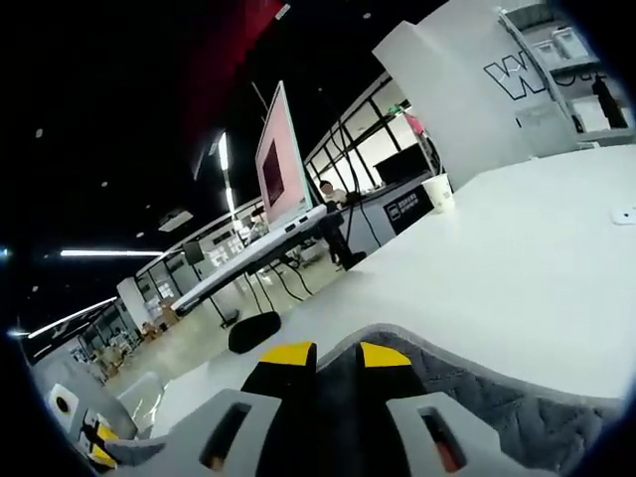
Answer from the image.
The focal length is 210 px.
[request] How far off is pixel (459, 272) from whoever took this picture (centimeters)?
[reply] I'd say 20.8 cm.
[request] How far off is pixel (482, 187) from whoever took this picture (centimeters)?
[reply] I'd say 48.2 cm.
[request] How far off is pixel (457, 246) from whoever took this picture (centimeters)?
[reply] I'd say 26.6 cm.
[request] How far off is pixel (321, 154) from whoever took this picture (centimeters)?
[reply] I'd say 506.5 cm.
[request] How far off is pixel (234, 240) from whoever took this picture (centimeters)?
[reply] I'd say 611.4 cm.
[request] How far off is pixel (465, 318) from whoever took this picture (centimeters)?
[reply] I'd say 14.3 cm.
